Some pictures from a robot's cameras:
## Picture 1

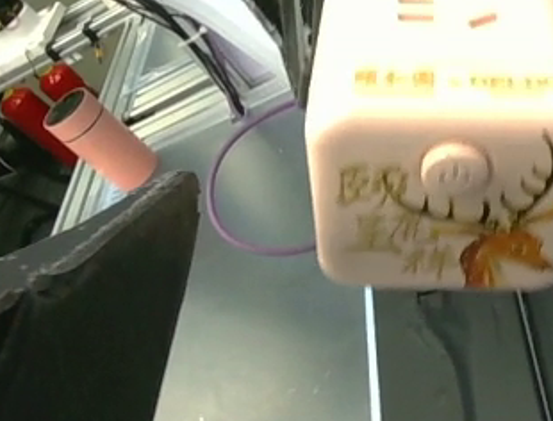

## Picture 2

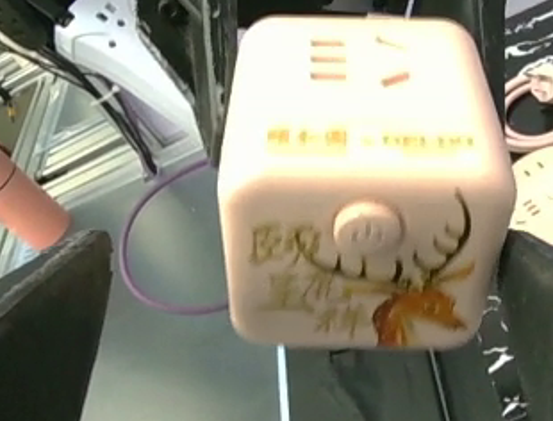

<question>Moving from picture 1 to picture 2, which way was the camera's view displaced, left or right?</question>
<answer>right</answer>
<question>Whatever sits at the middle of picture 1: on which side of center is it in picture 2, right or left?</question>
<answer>left</answer>
